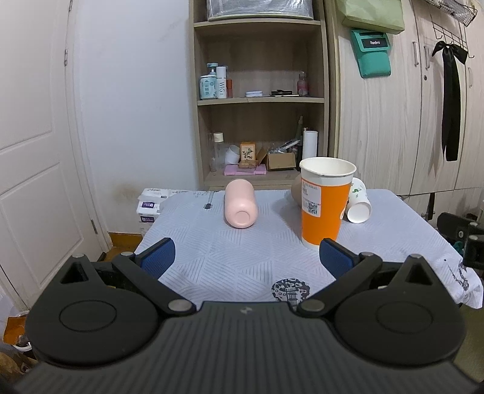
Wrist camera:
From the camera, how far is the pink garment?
not in view

Would the pink cup go between two walls 30 mm apart? Answer yes or no.
no

